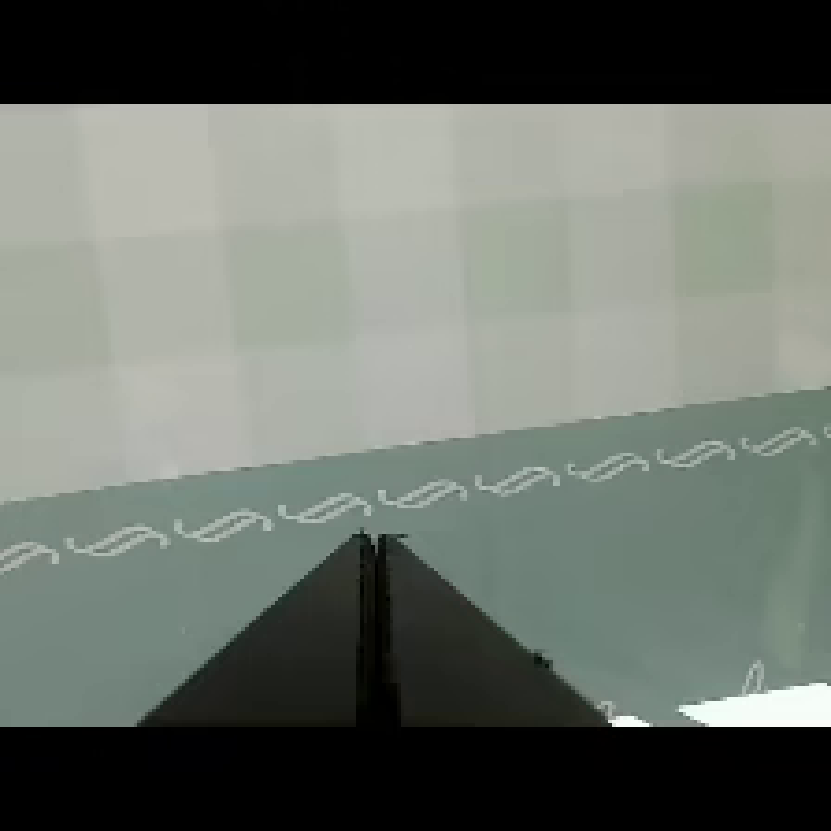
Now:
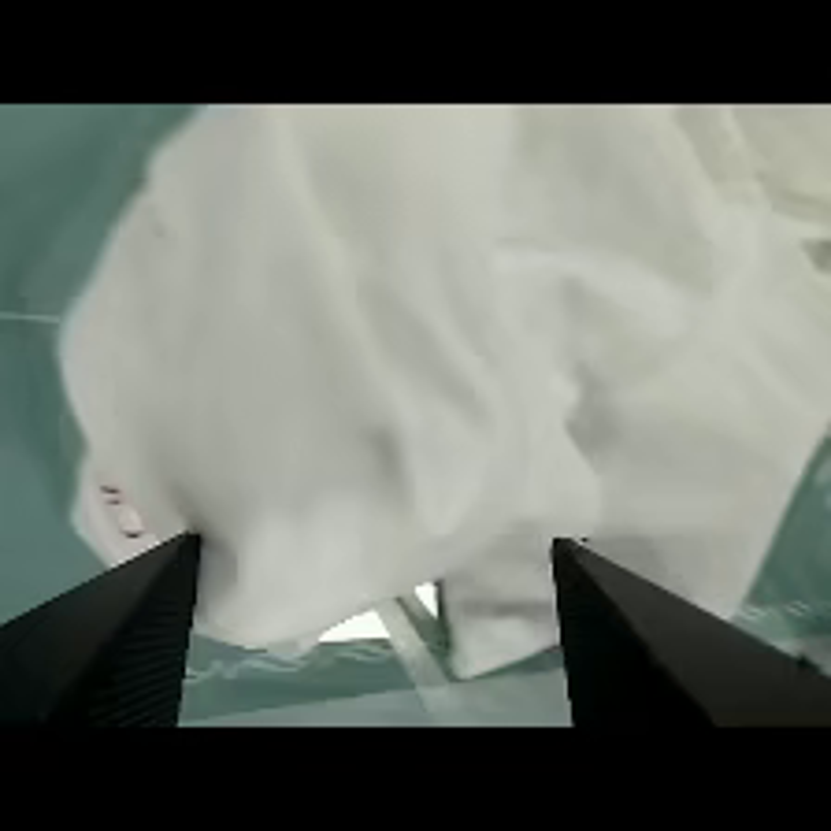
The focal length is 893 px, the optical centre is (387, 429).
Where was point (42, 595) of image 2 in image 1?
out of view
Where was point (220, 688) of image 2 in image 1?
out of view
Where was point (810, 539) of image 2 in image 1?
out of view
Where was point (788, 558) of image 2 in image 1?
out of view
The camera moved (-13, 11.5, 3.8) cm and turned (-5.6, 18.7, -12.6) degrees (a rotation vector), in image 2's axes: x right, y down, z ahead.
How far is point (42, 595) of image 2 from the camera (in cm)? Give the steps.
Same point in image 1: out of view, so can't triangulate
Estimated depth ≈ 25.5 cm
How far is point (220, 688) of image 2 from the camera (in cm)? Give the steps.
Same point in image 1: out of view, so can't triangulate
Estimated depth ≈ 29.5 cm
